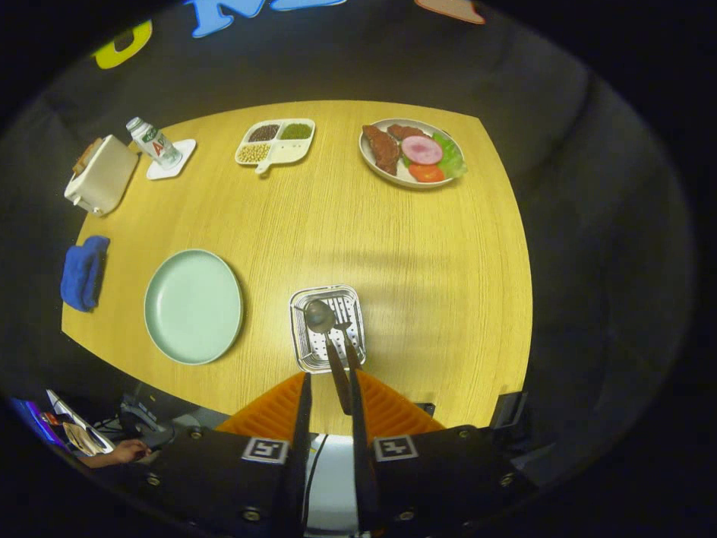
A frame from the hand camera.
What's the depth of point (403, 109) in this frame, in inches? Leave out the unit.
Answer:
19.1
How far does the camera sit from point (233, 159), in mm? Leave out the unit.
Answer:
438
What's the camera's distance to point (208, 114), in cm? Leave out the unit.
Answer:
49.6
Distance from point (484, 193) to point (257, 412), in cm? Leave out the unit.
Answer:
49.8
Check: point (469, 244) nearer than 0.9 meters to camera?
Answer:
Yes.
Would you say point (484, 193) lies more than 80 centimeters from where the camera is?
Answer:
No.
